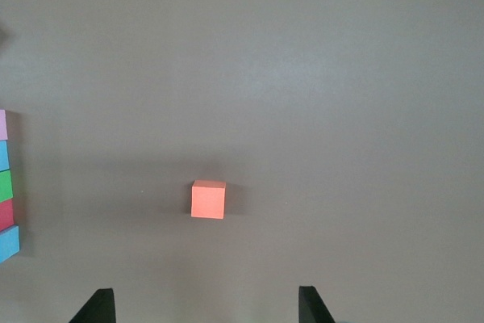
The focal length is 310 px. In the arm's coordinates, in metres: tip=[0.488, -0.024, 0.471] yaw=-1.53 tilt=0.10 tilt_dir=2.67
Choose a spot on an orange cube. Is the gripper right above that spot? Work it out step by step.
Orange cube: at (208, 200)
Going straight down, the gripper lands at: (231, 161)
Offset right in the picture ~ -0.043 m
Offset up in the picture ~ -0.066 m
Picture right, in the arm's axes = (cos(yaw), sin(yaw)) = (cos(-1.53), sin(-1.53)) = (0.041, -0.999)
Picture up, in the arm's axes = (-sin(yaw), cos(yaw)) = (0.999, 0.041)
Move = offset right * picture right + offset up * picture up = -0.043 * (0.041, -0.999) + (-0.066) * (0.999, 0.041) = (-0.068, 0.040) m
New position = tip + move = (0.488, -0.024) + (-0.068, 0.040) = (0.420, 0.016) m
Length of the move = sqrt((-0.068)**2 + 0.040**2) = 0.079 m
Lined up (within 0.02 m)? 0.079 >= 0.02, so no
